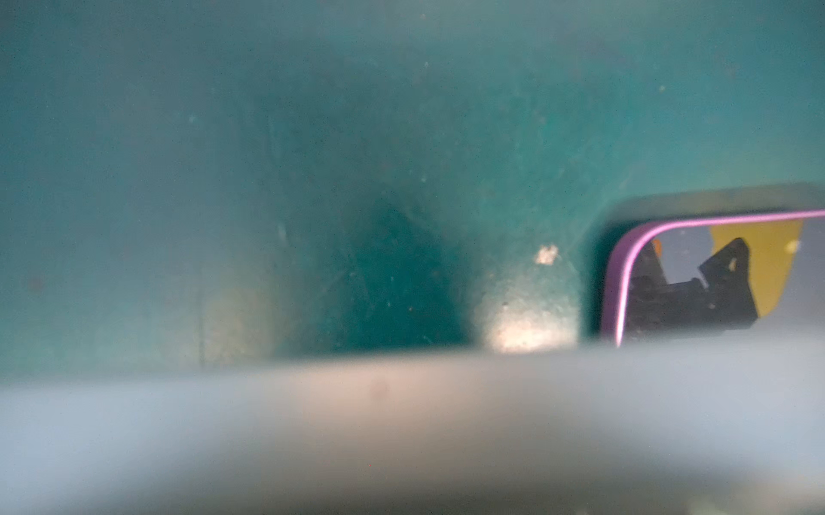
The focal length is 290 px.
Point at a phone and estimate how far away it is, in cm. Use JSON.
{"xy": [700, 276], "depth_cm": 7.9}
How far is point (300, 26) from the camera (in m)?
0.068
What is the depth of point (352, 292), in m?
0.082
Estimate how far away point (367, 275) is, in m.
0.081
